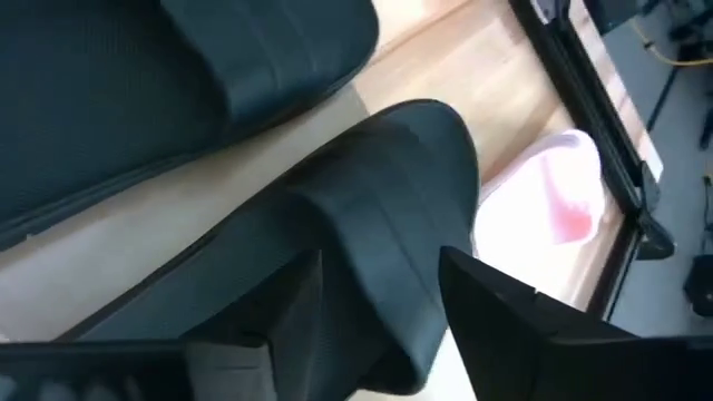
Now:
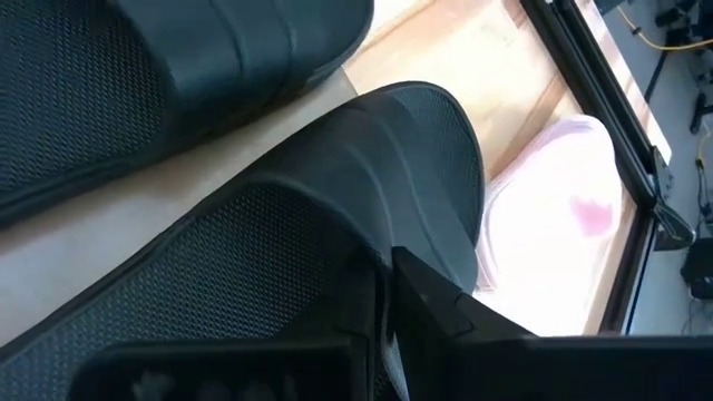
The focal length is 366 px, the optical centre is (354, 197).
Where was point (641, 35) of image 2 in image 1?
[653, 48]
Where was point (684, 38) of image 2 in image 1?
[697, 54]
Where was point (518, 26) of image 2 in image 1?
[516, 43]
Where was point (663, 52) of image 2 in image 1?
[674, 68]
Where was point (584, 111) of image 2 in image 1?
[576, 125]
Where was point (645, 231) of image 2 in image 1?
[629, 240]
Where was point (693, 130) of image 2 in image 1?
[702, 146]
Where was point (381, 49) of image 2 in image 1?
[386, 64]
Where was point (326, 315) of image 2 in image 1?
on the gripper
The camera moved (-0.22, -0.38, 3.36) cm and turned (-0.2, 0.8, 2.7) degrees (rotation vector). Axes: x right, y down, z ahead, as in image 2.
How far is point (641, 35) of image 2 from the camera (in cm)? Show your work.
Match in image 1: (653, 48)
Lens distortion: small
With the camera's turn undone = (653, 48) rotated by (0.2, -0.8, -2.7) degrees = (638, 34)
Disparity in x = 638 - 641 = -3 px, too small to triangulate
Depth by eye ≈ 300.7 cm
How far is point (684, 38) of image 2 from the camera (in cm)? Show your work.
Match in image 1: (697, 54)
Lens distortion: small
With the camera's turn undone = (697, 54) rotated by (0.2, -0.8, -2.7) degrees = (681, 39)
Disparity in x = 681 - 684 = -3 px, too small to triangulate
Depth by eye ≈ 328.1 cm
